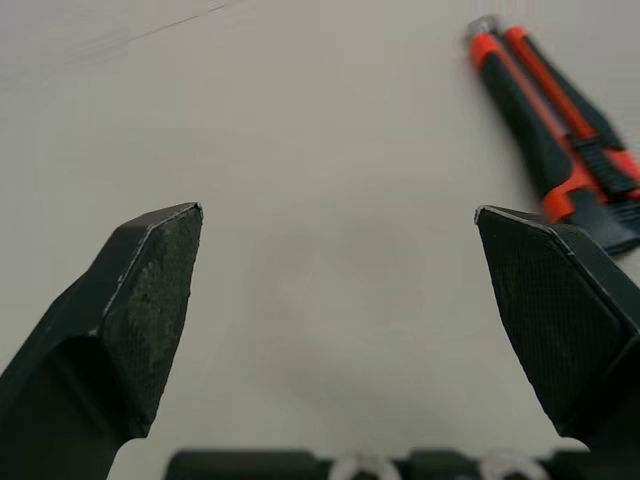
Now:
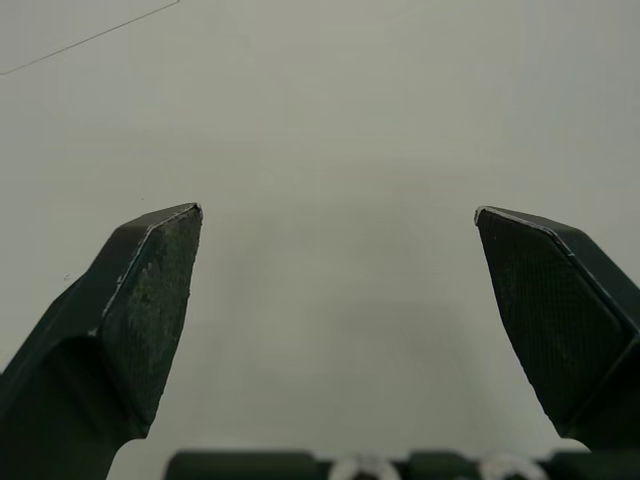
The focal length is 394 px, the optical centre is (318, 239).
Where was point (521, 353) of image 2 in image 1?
on the gripper
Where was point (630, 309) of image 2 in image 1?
on the gripper
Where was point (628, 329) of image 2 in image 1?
on the gripper
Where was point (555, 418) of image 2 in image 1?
on the gripper
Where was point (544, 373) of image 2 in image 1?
on the gripper
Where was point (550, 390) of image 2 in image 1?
on the gripper
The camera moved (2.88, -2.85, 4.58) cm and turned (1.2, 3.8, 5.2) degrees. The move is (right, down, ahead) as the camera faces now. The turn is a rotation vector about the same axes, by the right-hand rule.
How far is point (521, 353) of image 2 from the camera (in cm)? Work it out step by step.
In image 1: it moves with the camera, so can't triangulate
Estimated depth ≈ 7.7 cm
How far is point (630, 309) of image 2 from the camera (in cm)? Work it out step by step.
In image 1: it moves with the camera, so can't triangulate
Estimated depth ≈ 5.6 cm
